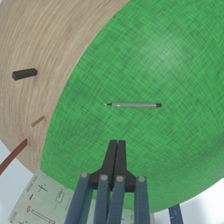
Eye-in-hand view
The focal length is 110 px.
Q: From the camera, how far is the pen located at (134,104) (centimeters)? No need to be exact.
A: 23 cm from the camera.
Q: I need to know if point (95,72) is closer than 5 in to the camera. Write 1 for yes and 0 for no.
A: 0
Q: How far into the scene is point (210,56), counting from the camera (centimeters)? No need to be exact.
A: I'd say 15 cm.
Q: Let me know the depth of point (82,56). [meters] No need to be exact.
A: Its depth is about 0.21 m.
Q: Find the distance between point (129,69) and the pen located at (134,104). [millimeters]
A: They're about 77 mm apart.
